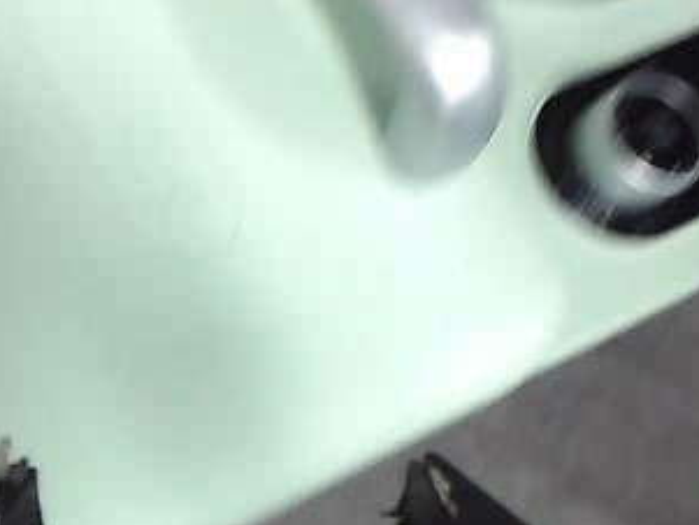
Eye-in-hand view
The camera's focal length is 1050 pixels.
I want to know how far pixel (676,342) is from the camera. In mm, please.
368 mm.
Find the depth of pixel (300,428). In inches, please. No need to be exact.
9 in.
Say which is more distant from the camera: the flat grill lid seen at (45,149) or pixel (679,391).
Pixel (679,391).
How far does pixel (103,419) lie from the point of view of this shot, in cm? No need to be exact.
21 cm.
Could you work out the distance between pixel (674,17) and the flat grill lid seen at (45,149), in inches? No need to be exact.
8 in.
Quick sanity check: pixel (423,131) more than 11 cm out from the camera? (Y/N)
Y.
